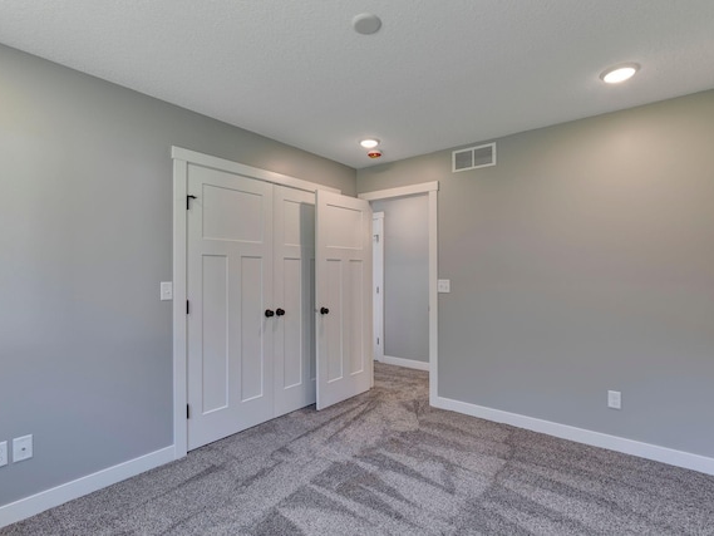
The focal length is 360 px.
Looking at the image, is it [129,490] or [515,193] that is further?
[515,193]

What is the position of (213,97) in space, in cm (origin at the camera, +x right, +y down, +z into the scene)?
(-94, -113, 243)

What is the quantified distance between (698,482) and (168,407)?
3365 mm

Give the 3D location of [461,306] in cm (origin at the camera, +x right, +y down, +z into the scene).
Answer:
(96, 36, 331)

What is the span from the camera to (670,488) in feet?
6.86

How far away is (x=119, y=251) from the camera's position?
228 centimetres

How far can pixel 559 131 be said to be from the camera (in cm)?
282

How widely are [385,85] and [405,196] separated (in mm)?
1547

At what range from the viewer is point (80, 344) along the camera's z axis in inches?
83.8

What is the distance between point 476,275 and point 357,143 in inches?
62.6

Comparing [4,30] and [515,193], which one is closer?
[4,30]

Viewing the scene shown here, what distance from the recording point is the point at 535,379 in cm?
292

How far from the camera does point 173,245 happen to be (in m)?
2.51

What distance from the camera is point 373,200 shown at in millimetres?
3972

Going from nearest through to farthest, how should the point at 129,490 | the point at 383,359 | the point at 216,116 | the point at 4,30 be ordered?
the point at 4,30
the point at 129,490
the point at 216,116
the point at 383,359

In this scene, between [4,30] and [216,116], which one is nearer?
[4,30]

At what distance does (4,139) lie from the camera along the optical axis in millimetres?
1904

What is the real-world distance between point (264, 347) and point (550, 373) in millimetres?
2327

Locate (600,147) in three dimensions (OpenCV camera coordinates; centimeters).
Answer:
(179, -88, 263)

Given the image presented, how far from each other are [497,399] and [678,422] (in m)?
1.19

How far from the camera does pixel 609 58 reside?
193 centimetres

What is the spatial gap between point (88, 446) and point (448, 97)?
3.07 metres

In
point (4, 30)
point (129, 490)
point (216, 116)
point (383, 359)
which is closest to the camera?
point (4, 30)
